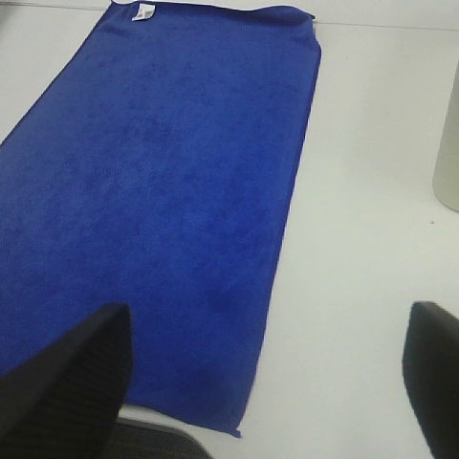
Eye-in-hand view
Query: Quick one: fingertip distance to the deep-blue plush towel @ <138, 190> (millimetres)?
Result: about 389 millimetres
